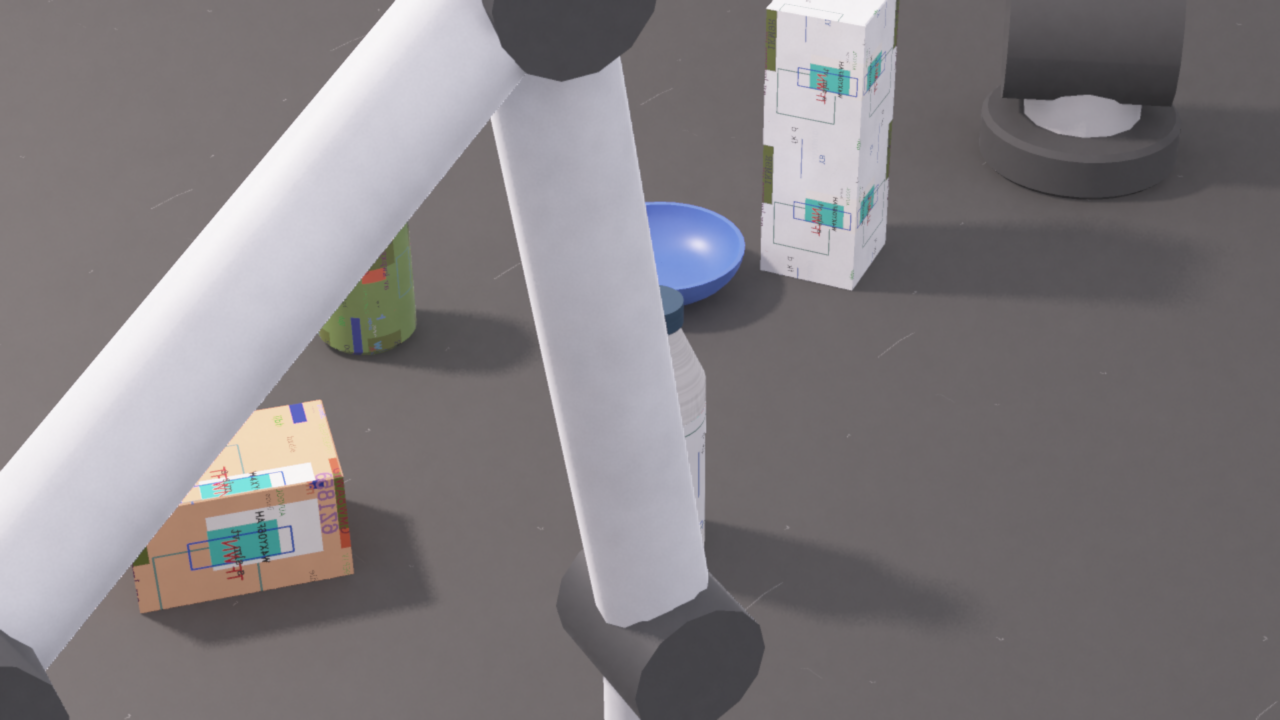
Say how far the box near x=827, y=136 is from the point at x=669, y=256.
0.15 m
depth from camera for the point at x=917, y=327
1.39 m
is the point at x=990, y=36 closer than 0.99 m to the camera
Return a boolean.
false
Would you say the box near x=827, y=136 sits under 2 m away from the camera? Return a boolean.
true
I'd like to know the distance between the point at x=149, y=574 and the point at x=1235, y=255.
0.74 m
